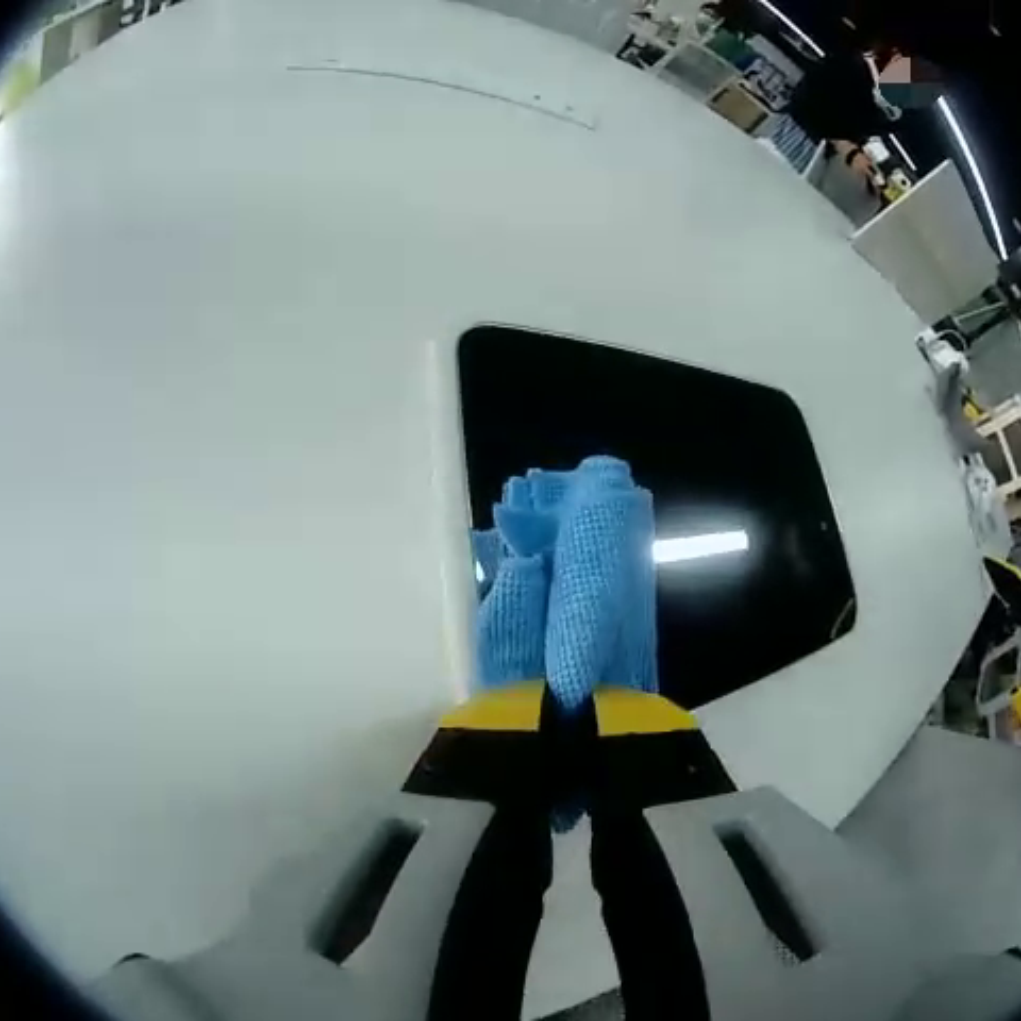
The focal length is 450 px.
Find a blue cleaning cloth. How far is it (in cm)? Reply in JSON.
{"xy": [566, 551], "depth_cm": 12.9}
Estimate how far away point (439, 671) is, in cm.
12.7
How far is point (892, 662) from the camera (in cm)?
25.2
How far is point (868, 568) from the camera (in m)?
0.268
